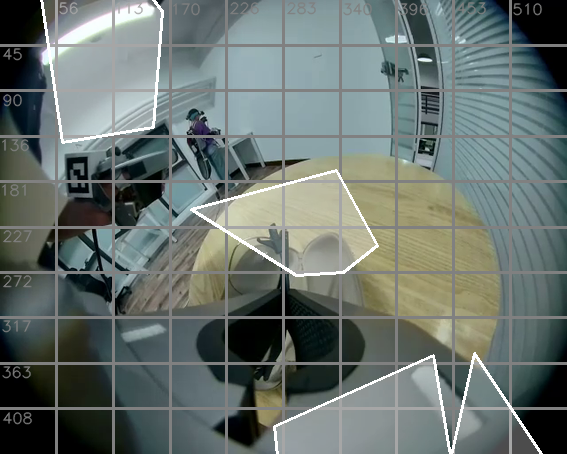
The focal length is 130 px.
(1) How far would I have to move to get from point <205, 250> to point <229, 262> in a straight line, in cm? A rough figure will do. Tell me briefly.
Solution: The distance is about 10 cm.
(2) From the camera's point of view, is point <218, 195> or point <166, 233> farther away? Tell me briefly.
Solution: Point <218, 195> is deeper.
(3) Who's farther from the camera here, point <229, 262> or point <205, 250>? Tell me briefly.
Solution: Point <205, 250>, by depth.
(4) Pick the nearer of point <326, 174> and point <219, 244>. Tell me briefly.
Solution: Point <219, 244> is closer to the camera.
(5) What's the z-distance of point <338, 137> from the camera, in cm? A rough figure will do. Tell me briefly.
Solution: Around 145 cm.
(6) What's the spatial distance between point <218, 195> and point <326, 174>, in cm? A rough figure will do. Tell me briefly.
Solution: It's about 253 cm.
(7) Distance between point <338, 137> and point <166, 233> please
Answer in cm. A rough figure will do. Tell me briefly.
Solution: They're about 288 cm apart.
